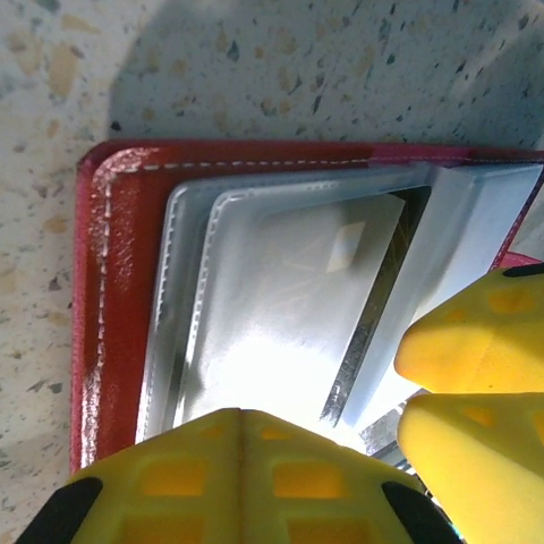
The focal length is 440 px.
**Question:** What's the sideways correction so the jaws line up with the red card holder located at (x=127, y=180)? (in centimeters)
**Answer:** Left 1.5 cm

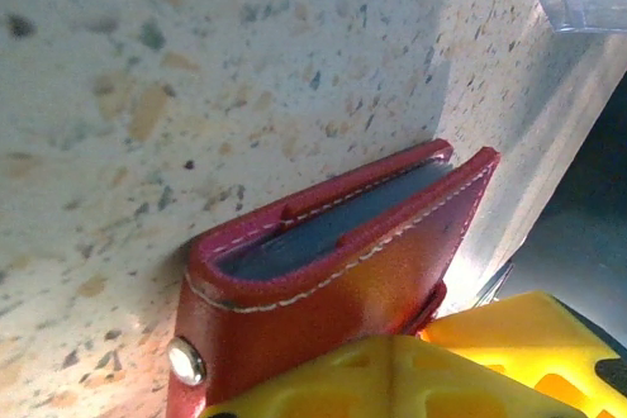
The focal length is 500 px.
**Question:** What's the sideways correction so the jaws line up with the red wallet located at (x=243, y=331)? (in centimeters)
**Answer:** Left 1.8 cm

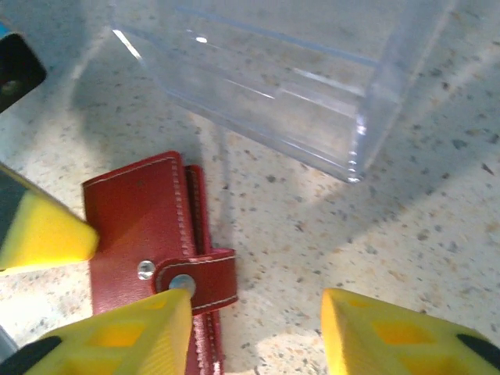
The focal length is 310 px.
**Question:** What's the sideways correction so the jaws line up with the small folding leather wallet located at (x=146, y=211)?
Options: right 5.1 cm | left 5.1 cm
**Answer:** left 5.1 cm

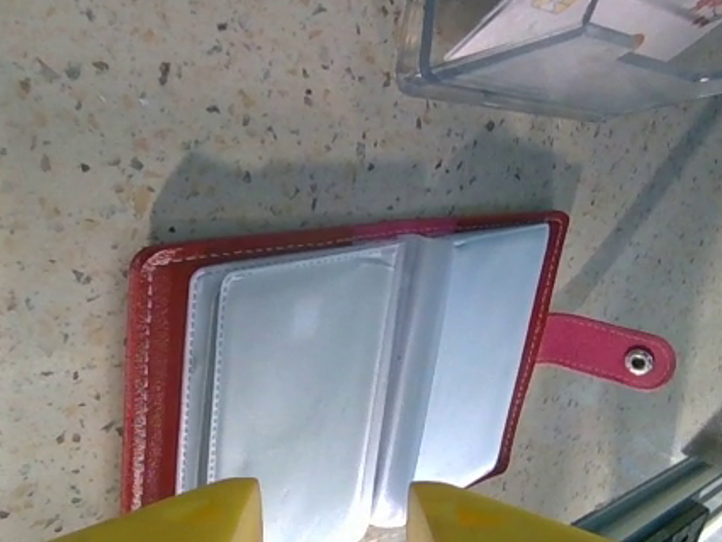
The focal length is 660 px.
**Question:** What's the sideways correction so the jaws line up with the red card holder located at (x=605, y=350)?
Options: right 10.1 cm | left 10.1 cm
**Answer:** right 10.1 cm

